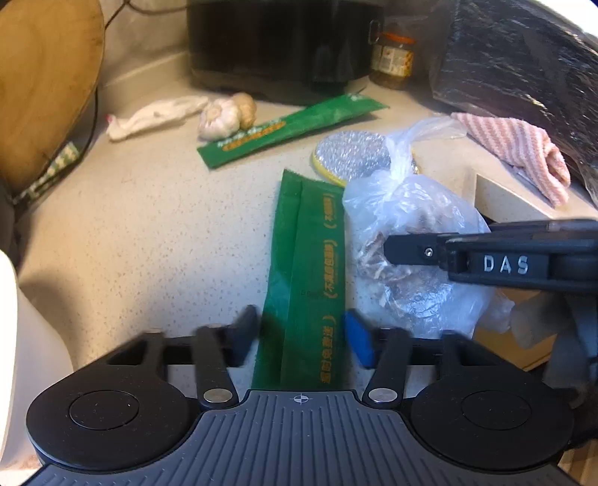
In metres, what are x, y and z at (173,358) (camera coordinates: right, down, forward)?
(-0.042, 0.037, 0.082)

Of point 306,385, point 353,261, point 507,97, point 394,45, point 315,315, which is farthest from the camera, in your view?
point 394,45

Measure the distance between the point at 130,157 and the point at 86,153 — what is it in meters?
0.108

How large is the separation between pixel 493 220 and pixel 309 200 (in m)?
0.284

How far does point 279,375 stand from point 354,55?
40.8cm

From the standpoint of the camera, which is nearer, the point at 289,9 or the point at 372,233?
the point at 372,233

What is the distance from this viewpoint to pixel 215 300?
0.184 meters

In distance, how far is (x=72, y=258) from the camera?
0.195 meters

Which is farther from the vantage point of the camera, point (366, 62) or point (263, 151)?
point (366, 62)

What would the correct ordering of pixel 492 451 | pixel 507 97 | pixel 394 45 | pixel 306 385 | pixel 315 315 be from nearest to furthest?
pixel 492 451 < pixel 306 385 < pixel 315 315 < pixel 507 97 < pixel 394 45

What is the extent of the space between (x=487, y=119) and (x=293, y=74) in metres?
0.307

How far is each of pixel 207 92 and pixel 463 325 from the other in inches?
20.04

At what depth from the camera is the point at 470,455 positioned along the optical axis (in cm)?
3.6

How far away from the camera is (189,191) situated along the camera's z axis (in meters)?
0.253

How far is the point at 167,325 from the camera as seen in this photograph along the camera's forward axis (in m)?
0.169

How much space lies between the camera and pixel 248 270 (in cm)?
20.0

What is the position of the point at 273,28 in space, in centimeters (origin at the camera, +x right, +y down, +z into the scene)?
(-3.6, -29.5, 29.0)

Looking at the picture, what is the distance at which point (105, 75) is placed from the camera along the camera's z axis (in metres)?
0.357

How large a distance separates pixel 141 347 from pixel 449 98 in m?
0.526

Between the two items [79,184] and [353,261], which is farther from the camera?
[79,184]

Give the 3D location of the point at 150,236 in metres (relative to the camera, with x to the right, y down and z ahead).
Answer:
(-0.128, -0.010, 0.216)

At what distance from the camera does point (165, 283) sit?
0.189 metres

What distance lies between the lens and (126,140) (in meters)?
0.325
